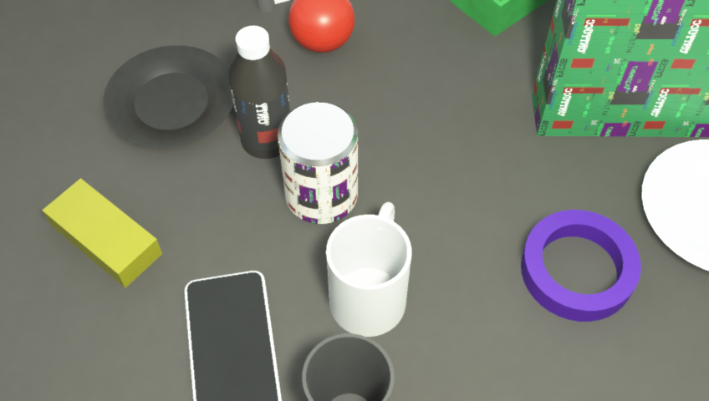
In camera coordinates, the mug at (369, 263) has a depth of 83.6 cm.
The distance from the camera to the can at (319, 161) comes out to 78.5 cm.
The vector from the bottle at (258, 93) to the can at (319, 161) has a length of 10.0 cm.
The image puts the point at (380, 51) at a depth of 100.1 cm.
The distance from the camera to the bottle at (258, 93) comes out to 82.9 cm.
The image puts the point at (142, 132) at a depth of 92.5 cm.
